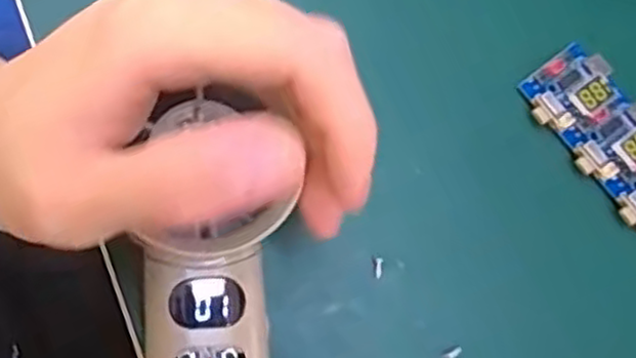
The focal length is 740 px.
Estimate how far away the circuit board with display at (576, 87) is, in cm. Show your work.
Endpoints: (533, 119), (609, 66)
Real span: about 3.3 cm
Apparent span = sqrt((609 - 533)^2 + (119 - 66)^2) = 93 px
Distance = focal length * real span / apparent span = 740 * 3.3 / 93 = 26.3 cm
